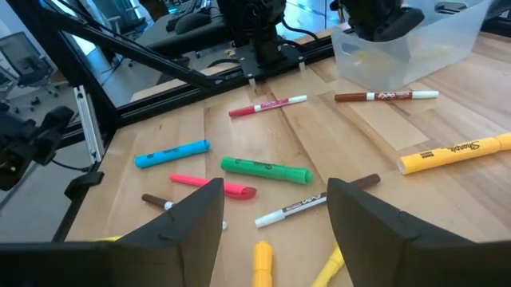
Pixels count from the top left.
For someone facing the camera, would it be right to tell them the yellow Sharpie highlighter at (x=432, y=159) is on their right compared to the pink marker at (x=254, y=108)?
no
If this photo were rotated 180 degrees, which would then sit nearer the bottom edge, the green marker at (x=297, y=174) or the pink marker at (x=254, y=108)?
the pink marker
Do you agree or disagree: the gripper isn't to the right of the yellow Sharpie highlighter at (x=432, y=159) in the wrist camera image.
agree
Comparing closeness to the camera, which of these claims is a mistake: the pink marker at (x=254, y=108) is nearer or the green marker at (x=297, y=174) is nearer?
the pink marker is nearer
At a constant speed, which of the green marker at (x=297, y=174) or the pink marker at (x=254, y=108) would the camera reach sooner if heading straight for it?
the green marker
